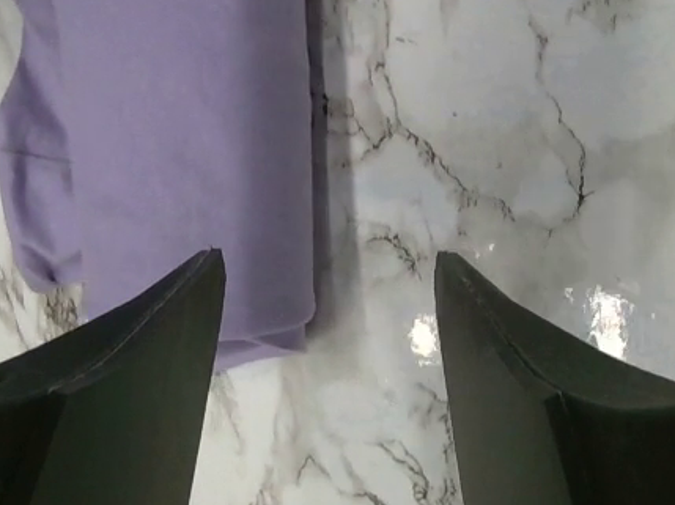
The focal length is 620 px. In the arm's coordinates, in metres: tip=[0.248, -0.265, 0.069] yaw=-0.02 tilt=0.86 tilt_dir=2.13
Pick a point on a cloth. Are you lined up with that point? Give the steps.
Cloth: at (148, 140)
Spot straight below the gripper: (430, 220)
Error right in the picture ≈ -0.071 m
Error up in the picture ≈ 0.027 m
Picture right, in the arm's axes = (cos(yaw), sin(yaw)) = (cos(-0.02), sin(-0.02)) = (1.000, -0.020)
Picture up, in the arm's axes = (-sin(yaw), cos(yaw)) = (0.020, 1.000)
Move = error right × picture right + error up × picture up = -0.071 × (1.000, -0.020) + 0.027 × (0.020, 1.000) = (-0.070, 0.028) m
Goal = tip + move = (0.248, -0.265) + (-0.070, 0.028) = (0.178, -0.237) m
Distance to move = √((-0.070)² + 0.028²) = 0.075 m
Lined up (within 0.02 m)? 0.075 ≥ 0.02, so no
